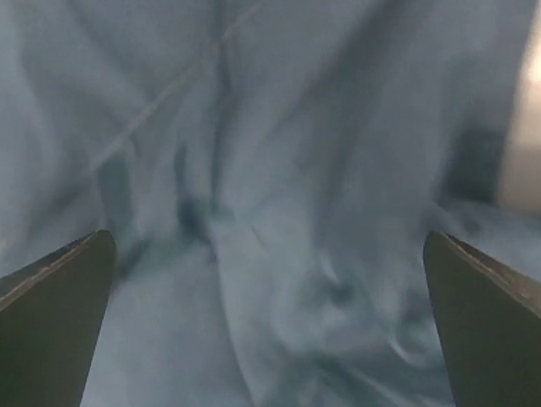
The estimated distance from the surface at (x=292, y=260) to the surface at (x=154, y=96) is 3.0 in.
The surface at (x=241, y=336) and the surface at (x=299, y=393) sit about 1.2 in from each other.
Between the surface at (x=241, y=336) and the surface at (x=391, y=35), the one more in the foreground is the surface at (x=391, y=35).
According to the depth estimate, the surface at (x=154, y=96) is 7.4 in from the camera.
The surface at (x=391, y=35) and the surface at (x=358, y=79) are 0.7 in apart.
